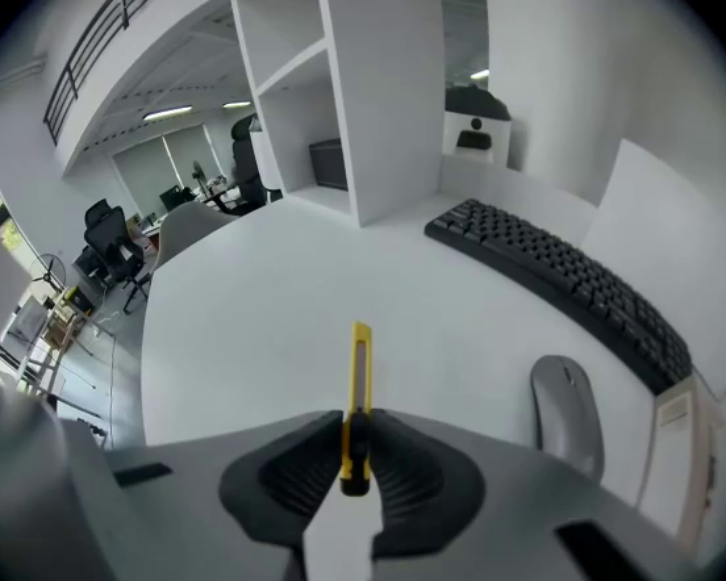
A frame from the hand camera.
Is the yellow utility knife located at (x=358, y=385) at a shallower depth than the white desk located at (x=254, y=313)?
yes
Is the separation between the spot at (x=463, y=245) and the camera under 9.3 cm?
no
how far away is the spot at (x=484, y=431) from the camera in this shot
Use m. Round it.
about 0.10 m
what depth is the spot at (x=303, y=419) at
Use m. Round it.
about 0.08 m
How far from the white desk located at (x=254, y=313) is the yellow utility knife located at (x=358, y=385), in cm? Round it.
about 15 cm
